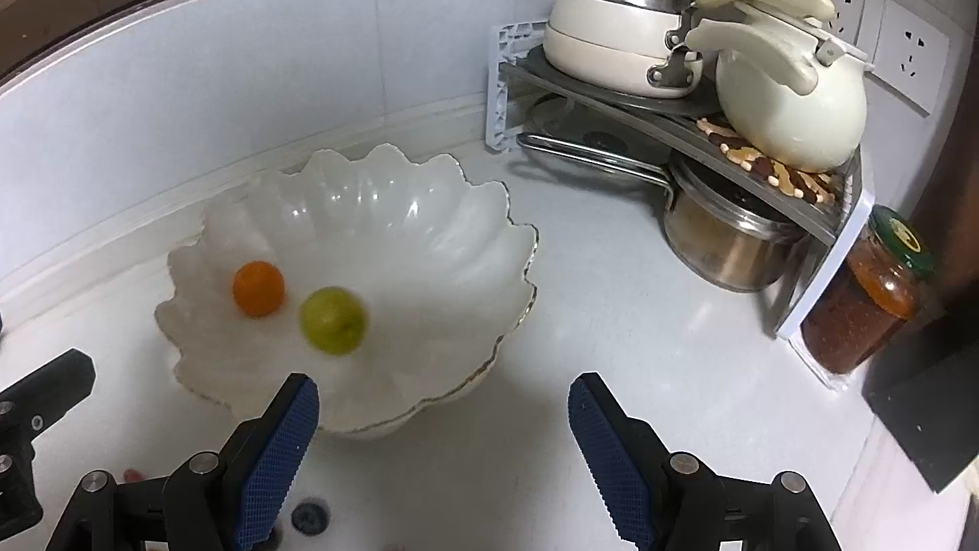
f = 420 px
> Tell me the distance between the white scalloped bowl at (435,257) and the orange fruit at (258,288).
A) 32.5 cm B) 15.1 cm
B
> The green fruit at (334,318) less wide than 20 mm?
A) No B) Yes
A
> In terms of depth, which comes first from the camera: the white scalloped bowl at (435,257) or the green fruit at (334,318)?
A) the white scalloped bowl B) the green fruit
B
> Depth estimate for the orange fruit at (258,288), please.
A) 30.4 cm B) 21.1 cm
A
